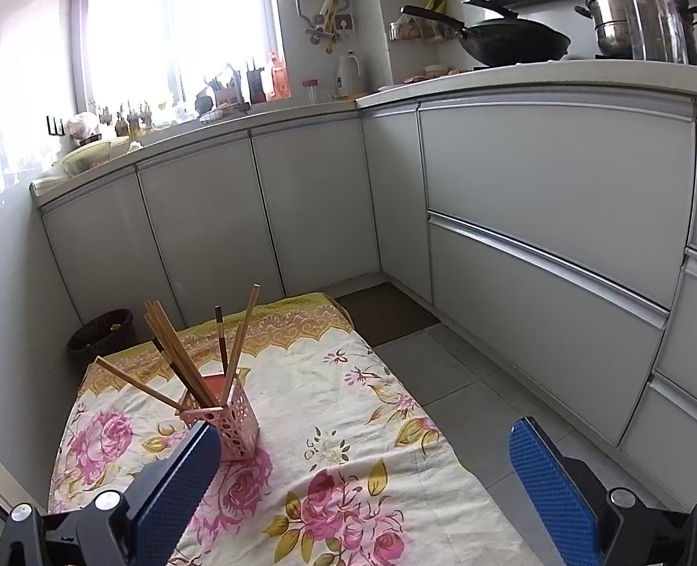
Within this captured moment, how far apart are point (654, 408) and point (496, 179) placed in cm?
56.8

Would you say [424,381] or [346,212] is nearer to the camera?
[424,381]

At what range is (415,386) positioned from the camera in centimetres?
96.4

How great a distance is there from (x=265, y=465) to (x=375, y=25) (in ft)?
5.859

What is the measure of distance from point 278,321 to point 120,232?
0.765 meters

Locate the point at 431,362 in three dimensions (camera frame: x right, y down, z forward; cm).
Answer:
(24.9, 23.8, 104.7)

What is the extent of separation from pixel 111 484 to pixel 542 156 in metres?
0.920

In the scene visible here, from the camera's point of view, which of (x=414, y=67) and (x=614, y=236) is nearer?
(x=614, y=236)

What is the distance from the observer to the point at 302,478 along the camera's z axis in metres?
0.389

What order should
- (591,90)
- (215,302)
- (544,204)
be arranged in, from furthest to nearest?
(215,302) > (544,204) > (591,90)

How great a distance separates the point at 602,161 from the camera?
45.6 cm

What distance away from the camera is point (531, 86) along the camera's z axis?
535mm

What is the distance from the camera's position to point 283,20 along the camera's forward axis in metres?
1.447

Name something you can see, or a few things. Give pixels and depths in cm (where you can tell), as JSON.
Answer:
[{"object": "pink perforated utensil holder", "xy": [234, 426], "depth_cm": 40.5}, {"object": "dark waste bin", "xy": [101, 336]}, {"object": "floral cloth", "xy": [349, 552], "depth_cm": 29.1}]

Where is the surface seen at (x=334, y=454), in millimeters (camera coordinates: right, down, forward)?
(-19, 217, 422)

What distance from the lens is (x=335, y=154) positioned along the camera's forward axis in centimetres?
126.7

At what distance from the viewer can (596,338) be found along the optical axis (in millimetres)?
559

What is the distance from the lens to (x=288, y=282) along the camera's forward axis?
4.524 ft
